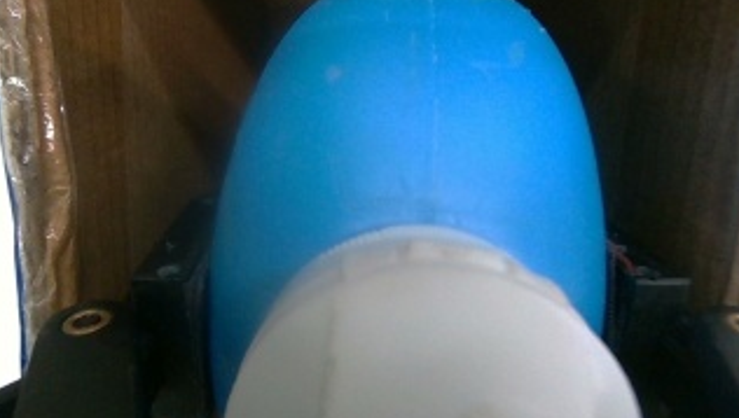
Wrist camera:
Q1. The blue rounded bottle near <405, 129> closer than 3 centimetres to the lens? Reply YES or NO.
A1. NO

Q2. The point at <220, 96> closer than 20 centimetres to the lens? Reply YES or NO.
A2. YES

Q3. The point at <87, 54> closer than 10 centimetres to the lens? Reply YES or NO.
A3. YES

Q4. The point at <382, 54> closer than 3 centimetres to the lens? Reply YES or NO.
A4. NO

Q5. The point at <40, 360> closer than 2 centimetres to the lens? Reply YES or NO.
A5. NO

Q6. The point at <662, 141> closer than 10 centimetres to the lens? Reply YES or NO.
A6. YES

